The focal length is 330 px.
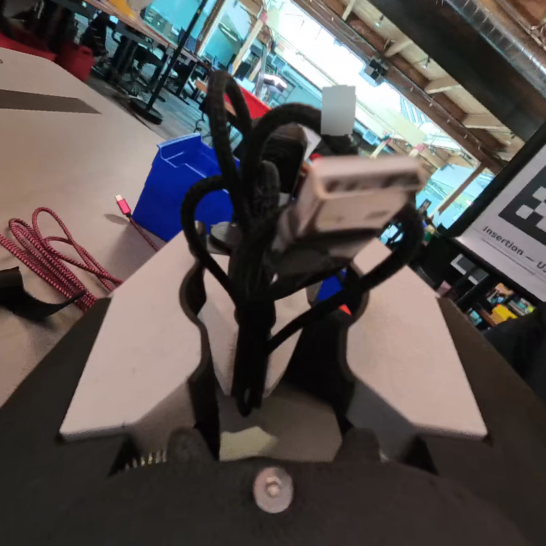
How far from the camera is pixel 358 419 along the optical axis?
73 millimetres

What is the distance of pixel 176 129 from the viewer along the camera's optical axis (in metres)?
3.881

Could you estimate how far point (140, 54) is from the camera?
391.3cm

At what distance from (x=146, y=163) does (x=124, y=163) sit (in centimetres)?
6.4

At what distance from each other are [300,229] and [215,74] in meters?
0.054

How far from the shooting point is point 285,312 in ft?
0.585

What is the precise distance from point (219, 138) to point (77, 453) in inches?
3.02

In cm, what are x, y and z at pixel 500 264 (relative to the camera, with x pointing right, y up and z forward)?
(41.3, 1.8, 60.4)

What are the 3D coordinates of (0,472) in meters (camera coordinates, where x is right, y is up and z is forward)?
(-0.044, -0.032, 0.057)

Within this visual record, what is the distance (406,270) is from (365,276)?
0.056 feet

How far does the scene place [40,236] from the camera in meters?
0.288

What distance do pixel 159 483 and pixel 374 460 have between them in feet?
0.112

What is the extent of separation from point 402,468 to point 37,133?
0.553 m

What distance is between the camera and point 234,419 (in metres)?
0.281

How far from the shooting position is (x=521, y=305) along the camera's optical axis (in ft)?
9.868

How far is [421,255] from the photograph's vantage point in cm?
280.4

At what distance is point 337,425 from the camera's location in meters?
0.359

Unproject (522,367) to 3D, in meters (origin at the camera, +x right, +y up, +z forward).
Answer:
(0.278, -0.104, 0.376)
